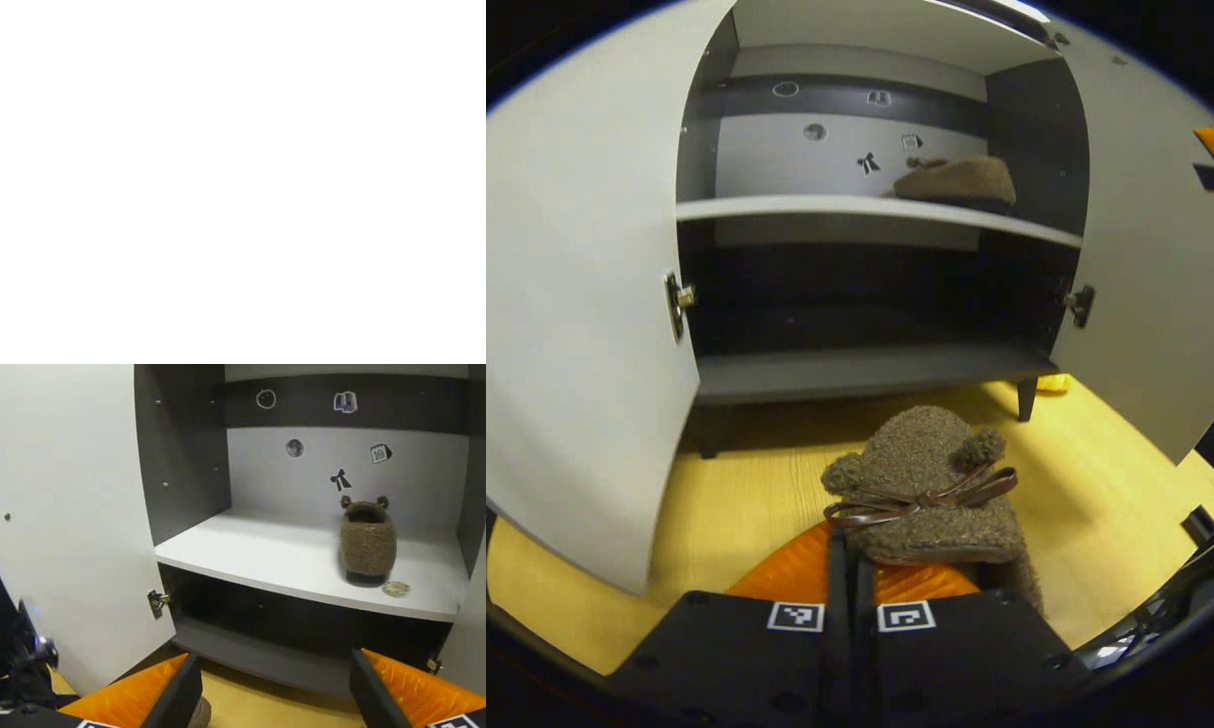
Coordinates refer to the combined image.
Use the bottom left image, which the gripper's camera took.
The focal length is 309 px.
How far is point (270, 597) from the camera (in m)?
0.675
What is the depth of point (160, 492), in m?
0.506
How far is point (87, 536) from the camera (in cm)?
37.6
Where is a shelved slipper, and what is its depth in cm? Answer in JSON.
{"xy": [369, 542], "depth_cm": 37.8}
